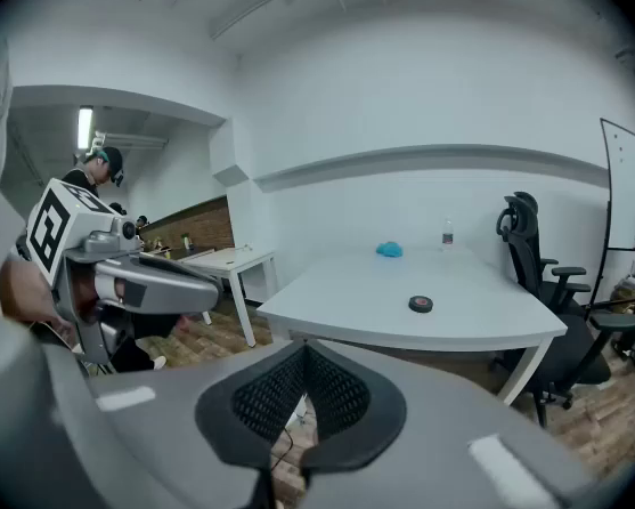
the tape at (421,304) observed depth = 19 in
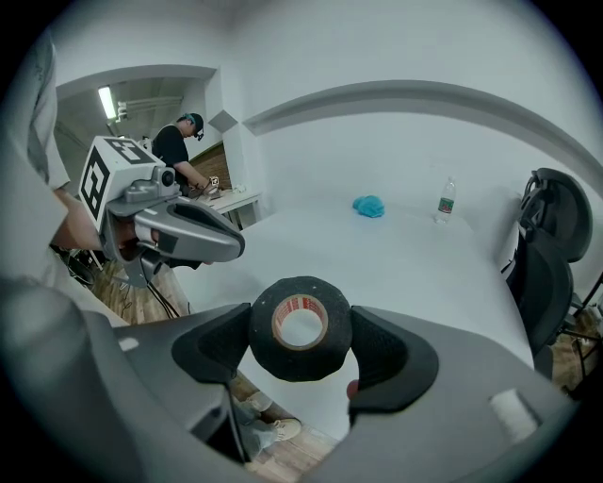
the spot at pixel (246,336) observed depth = 3 in
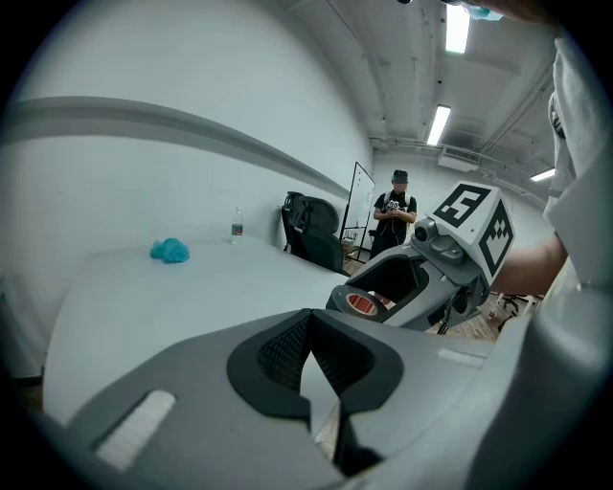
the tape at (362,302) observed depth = 6 in
